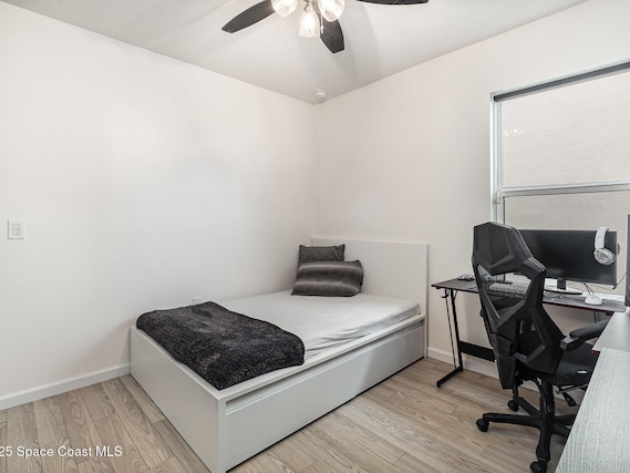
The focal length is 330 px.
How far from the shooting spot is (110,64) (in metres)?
2.55

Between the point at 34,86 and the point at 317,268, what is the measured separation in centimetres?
250

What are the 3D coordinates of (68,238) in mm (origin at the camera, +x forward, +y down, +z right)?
(2408, 15, -1739)

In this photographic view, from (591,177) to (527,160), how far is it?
428 millimetres

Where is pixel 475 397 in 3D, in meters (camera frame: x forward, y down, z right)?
(2.27, 1.11, 1.12)

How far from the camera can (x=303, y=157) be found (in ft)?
12.7

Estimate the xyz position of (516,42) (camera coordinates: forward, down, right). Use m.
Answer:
(2.39, -1.42, 1.48)

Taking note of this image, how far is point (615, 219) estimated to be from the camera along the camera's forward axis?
6.84 ft

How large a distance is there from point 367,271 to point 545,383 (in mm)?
1853

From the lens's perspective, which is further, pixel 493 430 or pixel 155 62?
pixel 155 62

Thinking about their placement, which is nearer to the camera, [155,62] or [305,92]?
[155,62]

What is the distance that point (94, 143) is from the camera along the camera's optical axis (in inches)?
98.3

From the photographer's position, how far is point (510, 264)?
1.55 metres

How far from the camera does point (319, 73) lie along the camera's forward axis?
3.14 meters

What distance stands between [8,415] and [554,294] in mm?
3493

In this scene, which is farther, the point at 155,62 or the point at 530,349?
the point at 155,62

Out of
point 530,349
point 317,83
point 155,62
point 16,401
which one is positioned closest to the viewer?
point 530,349

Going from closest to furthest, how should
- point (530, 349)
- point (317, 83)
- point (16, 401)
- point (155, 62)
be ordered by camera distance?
point (530, 349)
point (16, 401)
point (155, 62)
point (317, 83)

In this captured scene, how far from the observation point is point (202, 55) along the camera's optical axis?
2.81 m

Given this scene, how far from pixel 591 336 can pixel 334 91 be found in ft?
10.0

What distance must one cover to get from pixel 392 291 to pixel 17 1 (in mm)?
3434

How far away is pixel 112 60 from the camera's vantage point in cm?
256

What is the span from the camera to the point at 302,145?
3.86m
